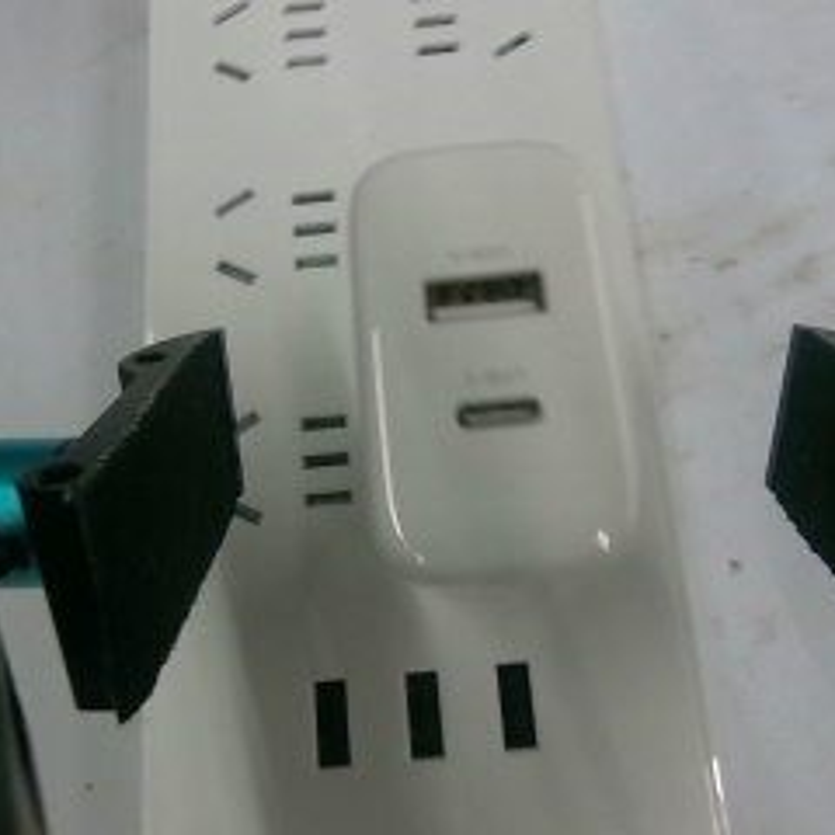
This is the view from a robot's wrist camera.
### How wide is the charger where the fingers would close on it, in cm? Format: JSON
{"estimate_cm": 4.2}

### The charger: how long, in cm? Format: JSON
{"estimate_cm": 7.7}

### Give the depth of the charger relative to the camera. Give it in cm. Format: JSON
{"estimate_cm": 12.8}

